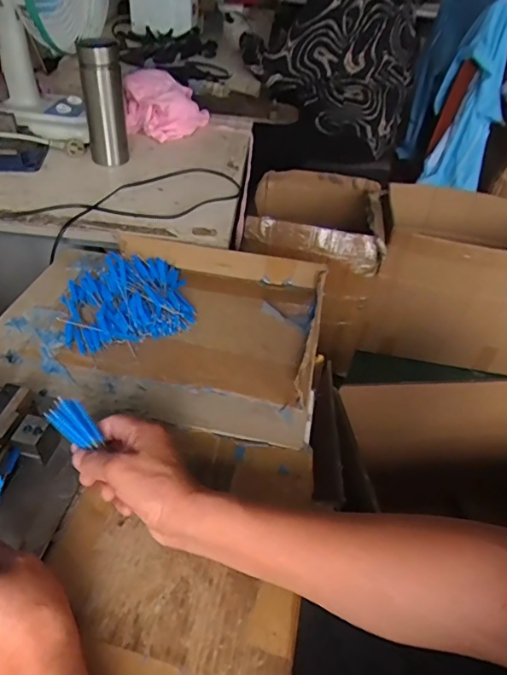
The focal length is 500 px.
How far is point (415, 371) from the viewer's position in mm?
1687

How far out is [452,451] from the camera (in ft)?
3.58

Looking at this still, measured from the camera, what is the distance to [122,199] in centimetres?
85.3

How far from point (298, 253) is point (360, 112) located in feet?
1.95

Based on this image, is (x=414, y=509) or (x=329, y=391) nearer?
(x=329, y=391)

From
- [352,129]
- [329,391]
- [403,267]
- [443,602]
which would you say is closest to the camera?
[443,602]

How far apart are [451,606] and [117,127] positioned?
908mm

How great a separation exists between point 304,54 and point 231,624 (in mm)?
1575

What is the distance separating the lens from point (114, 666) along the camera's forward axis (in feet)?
1.22

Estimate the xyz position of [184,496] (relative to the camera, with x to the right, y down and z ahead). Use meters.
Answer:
(-0.055, 0.127, 0.399)

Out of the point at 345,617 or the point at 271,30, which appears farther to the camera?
the point at 271,30

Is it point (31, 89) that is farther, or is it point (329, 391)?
point (31, 89)

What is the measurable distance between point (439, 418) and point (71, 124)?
0.95 metres

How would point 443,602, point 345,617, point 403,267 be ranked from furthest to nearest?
point 403,267 → point 345,617 → point 443,602

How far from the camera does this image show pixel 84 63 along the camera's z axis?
86.2 cm

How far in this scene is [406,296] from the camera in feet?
5.15

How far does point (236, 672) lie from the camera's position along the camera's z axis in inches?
14.81

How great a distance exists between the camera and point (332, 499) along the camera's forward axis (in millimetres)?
715

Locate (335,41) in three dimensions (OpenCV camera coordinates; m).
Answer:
(0.250, -0.899, 1.519)

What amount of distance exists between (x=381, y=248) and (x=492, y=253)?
340 millimetres

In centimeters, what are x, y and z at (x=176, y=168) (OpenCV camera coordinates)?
(-14.7, -32.3, 95.4)

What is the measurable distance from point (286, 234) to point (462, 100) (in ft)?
3.27

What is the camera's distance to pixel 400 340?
68.67 inches
